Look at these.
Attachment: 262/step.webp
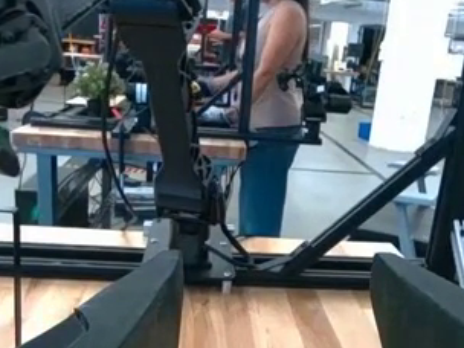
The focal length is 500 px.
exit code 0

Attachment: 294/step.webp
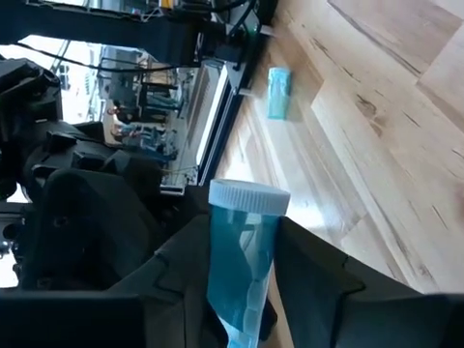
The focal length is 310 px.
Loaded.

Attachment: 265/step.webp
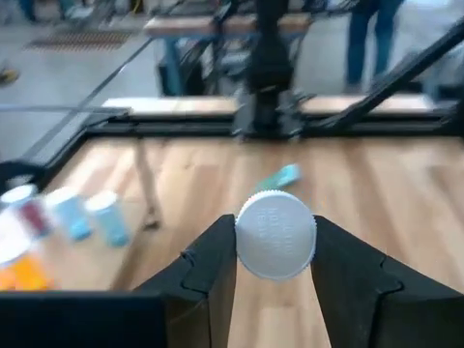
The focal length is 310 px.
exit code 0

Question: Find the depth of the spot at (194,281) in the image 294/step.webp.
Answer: 7 cm.

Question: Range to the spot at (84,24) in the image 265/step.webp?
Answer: Roughly 475 cm.

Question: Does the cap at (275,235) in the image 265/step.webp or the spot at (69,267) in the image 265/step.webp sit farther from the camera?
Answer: It's the spot at (69,267) in the image 265/step.webp.

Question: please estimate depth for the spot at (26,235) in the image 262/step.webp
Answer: Approximately 77 cm.

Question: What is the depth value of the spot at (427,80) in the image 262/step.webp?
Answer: Around 449 cm.

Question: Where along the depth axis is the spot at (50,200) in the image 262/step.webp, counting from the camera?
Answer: I'd estimate 173 cm.

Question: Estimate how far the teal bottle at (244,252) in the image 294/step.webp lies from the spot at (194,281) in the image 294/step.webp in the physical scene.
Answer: They're about 3 cm apart.

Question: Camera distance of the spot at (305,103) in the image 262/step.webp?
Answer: It's 180 cm away.

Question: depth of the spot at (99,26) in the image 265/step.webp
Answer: The camera is 465 cm from the spot at (99,26) in the image 265/step.webp.

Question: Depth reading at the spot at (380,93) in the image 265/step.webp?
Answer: It's 53 cm away.

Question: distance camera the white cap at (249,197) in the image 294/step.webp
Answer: Somewhere near 9 cm.

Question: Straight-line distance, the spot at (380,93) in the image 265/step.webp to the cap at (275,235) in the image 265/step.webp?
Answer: 52 cm or so.

